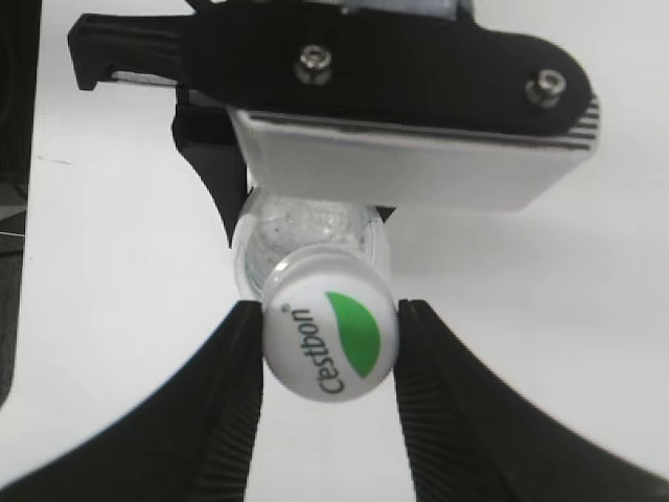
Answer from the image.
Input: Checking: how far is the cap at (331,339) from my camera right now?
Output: Around 10.8 cm.
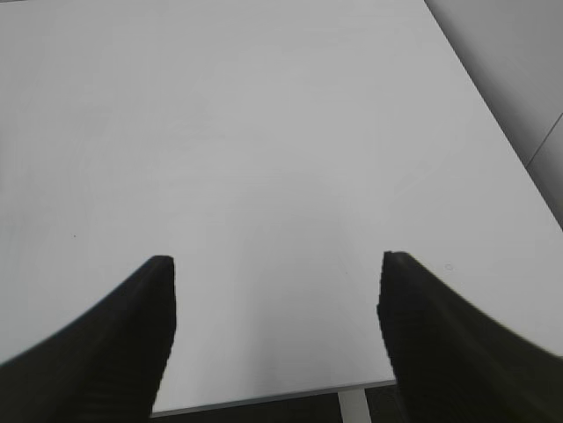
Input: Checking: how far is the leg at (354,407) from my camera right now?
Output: Around 33.7 cm.
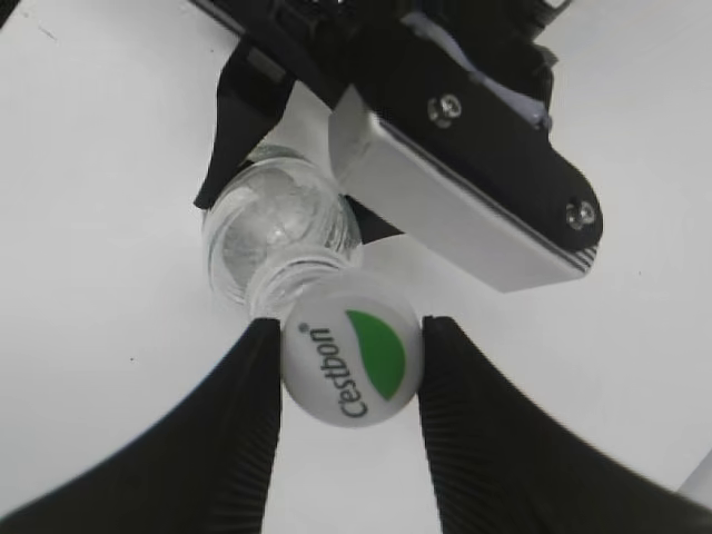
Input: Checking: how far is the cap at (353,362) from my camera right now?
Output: Around 11.5 cm.
